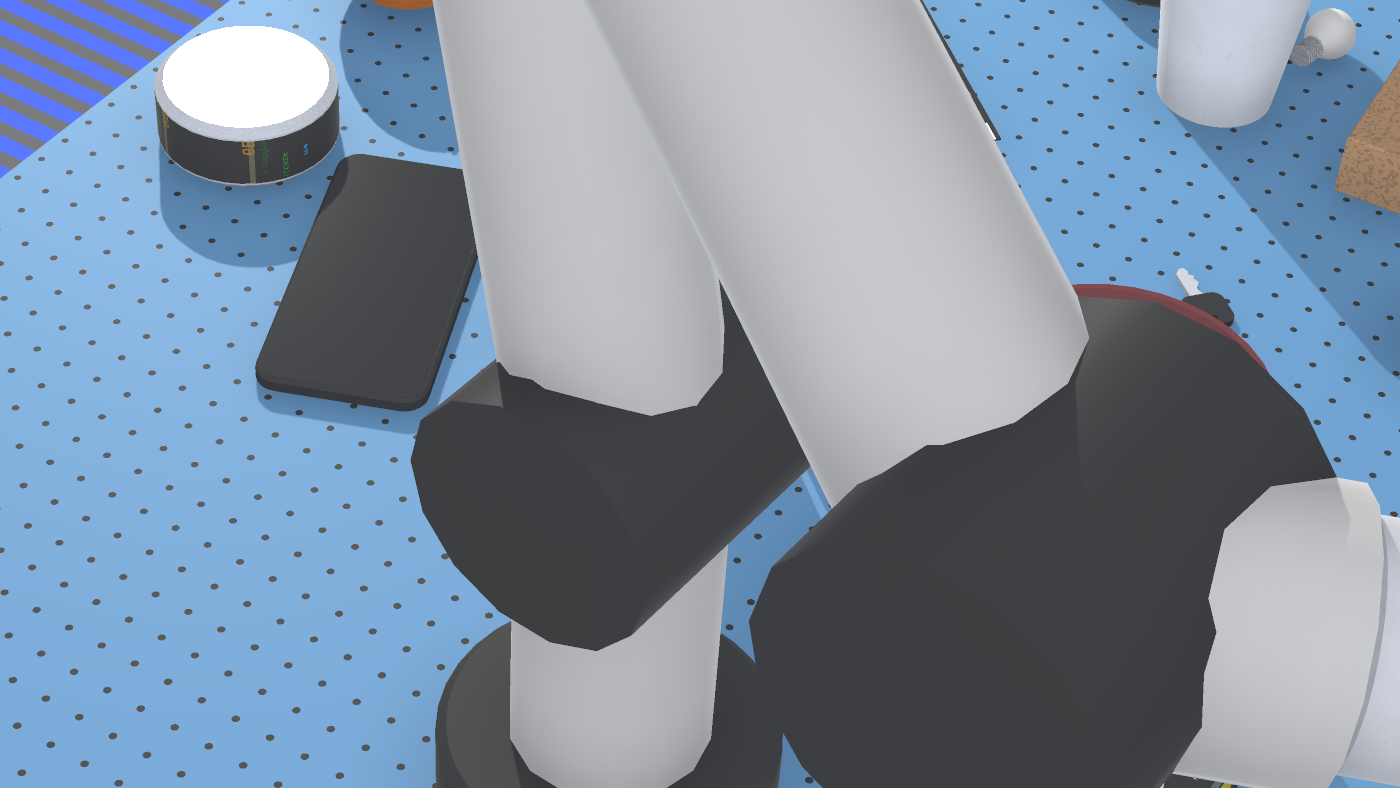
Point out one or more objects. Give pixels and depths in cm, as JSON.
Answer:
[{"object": "phone", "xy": [374, 287], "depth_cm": 136.2}, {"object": "can", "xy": [247, 105], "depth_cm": 140.8}]

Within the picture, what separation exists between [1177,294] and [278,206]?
41.6 cm

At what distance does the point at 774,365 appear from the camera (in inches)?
29.44

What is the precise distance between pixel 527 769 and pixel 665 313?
23.1 cm

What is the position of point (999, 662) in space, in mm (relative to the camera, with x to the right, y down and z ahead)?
(66, 59, 673)

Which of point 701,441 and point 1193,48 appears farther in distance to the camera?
point 1193,48

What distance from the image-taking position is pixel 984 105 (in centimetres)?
149.5

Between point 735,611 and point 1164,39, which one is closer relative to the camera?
point 735,611

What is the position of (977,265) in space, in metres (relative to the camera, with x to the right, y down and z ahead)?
(0.066, -0.030, 0.725)

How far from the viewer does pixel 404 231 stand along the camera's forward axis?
4.564 ft

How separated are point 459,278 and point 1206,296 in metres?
0.340

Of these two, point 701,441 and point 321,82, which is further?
point 321,82

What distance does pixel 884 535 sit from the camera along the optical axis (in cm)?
68.2

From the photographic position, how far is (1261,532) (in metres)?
0.704

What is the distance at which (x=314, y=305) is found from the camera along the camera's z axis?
1.352 m

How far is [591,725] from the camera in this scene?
1.098 m

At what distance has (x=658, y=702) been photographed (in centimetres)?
109.3

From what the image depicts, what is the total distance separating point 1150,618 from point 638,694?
42.7 centimetres
